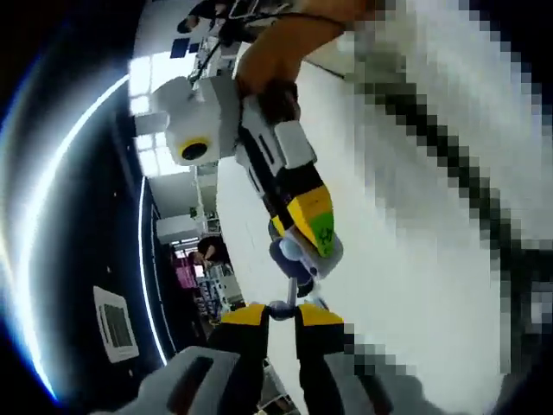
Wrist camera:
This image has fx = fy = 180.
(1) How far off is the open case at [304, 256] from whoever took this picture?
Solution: about 13.7 cm
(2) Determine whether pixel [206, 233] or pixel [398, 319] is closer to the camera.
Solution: pixel [398, 319]
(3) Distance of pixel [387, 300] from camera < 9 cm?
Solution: no
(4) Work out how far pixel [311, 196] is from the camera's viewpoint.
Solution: about 12.2 cm
